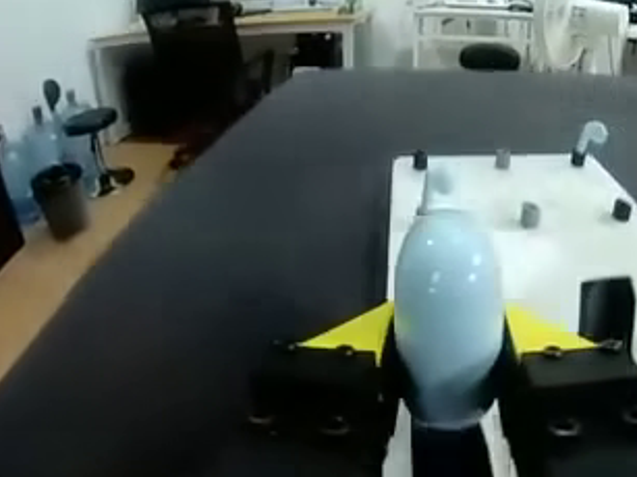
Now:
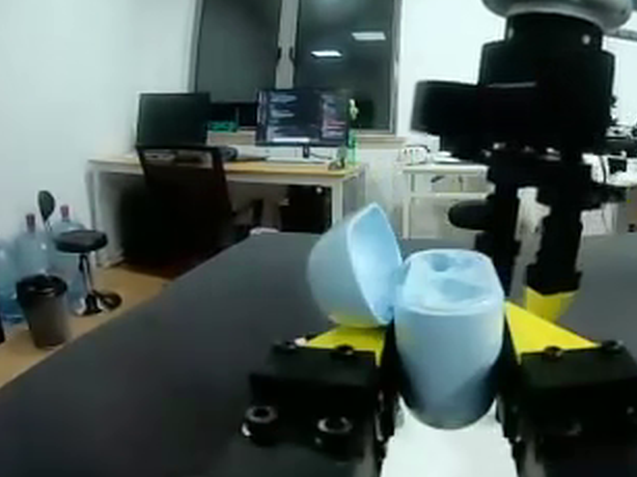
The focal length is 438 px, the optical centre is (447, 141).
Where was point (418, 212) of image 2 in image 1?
[427, 54]
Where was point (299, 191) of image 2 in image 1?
[309, 39]
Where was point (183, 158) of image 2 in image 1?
[186, 19]
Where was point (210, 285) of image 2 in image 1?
[274, 123]
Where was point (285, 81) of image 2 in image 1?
out of view
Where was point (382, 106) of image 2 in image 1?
out of view
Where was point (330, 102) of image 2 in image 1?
out of view
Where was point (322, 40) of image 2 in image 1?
out of view
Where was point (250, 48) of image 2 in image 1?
out of view
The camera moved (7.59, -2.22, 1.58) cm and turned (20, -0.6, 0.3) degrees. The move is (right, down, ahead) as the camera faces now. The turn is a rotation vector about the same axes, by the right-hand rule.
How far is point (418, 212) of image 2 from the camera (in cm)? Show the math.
Same point in image 1: (427, 54)
Lens distortion: small
With the camera's turn undone = (427, 54) rotated by (-20, 0.6, -0.3) degrees = (432, 209)
Parallax in x = 432 - 418 = 14 px
Pixels from centre = 432 - 447 = -15 px
Depth = (focal length * move right - pixels from centre * move ahead) / parallax = (438 * 7.59 - (-15) * 1.58) / 14 = (3324.42 - (-23.7)) / 14 = 3348.12 / 14 = 239.2 cm
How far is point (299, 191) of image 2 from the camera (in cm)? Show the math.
Same point in image 1: (309, 39)
Lens distortion: too large to triangulate
Depth by eye ~ 215.5 cm
